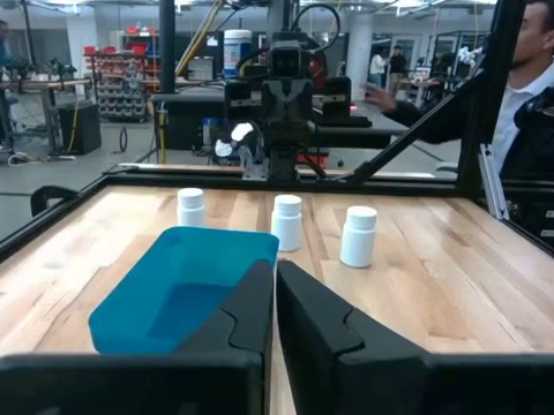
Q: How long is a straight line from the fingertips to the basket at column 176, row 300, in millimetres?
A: ~304 millimetres
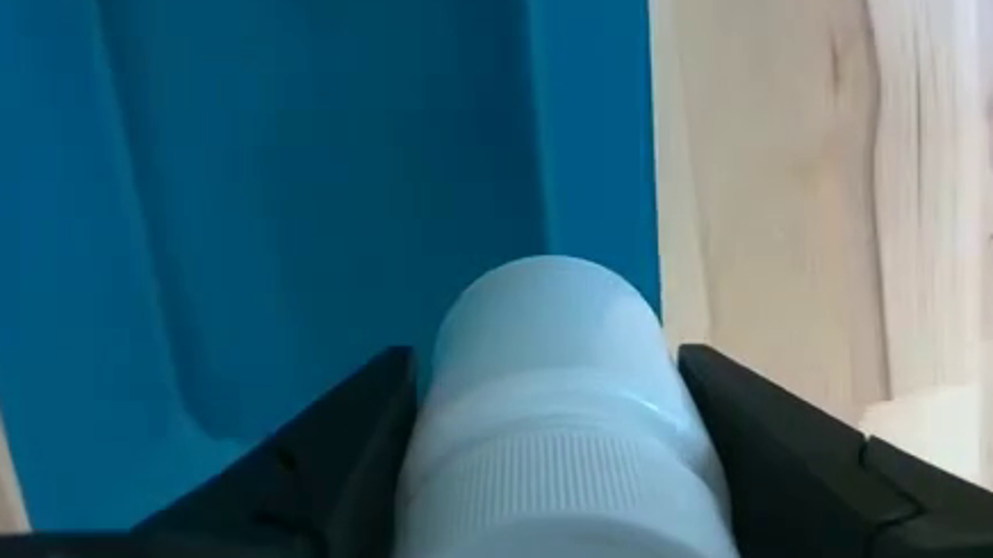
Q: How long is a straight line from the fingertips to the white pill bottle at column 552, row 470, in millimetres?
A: ~41 millimetres
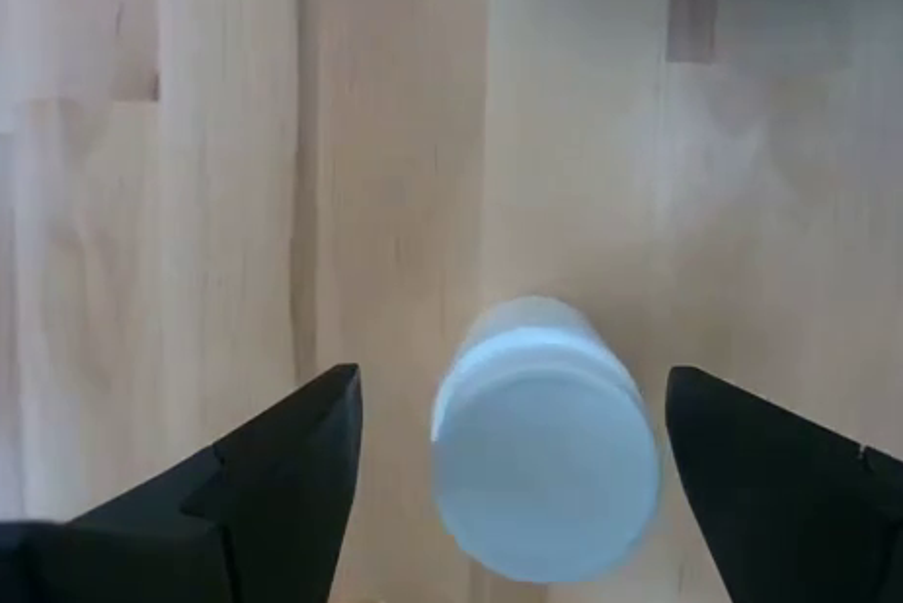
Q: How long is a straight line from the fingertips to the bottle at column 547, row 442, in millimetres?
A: ~14 millimetres
